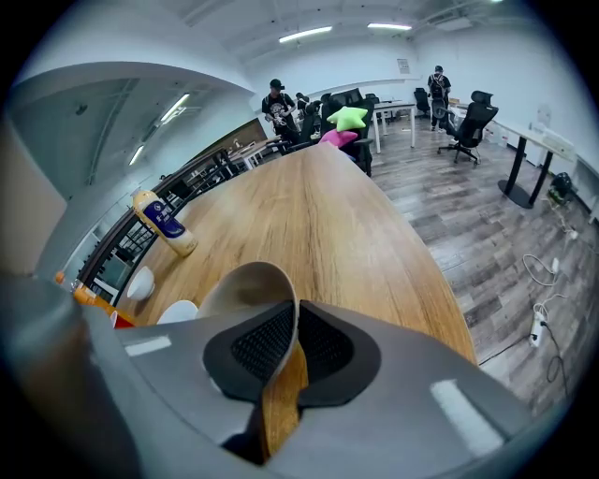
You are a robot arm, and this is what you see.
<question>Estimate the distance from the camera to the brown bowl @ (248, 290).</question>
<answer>Estimated at 13.0 cm.</answer>
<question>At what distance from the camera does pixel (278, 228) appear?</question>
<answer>25.5 cm from the camera.</answer>
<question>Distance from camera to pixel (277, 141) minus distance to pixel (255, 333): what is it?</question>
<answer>Pixel (277, 141) is 180.7 cm farther back.</answer>
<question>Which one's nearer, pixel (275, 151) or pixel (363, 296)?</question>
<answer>Pixel (363, 296) is closer to the camera.</answer>
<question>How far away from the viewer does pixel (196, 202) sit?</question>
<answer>That's 74.3 cm.</answer>
